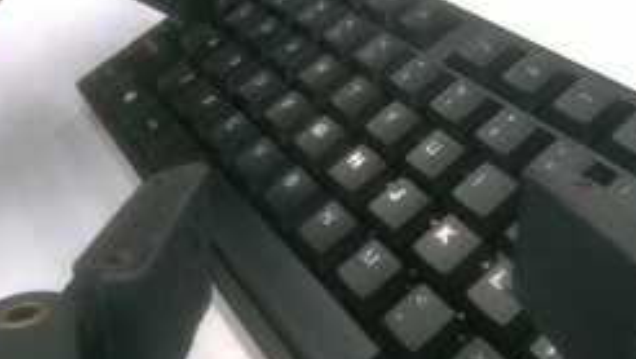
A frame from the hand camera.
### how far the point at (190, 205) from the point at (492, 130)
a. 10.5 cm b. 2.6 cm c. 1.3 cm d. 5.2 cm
a.

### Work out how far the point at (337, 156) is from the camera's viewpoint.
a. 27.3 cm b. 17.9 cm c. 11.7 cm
b.

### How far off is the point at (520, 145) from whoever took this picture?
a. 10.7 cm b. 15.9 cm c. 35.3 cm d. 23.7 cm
b.

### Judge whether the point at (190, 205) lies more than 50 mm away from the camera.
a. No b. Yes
b.

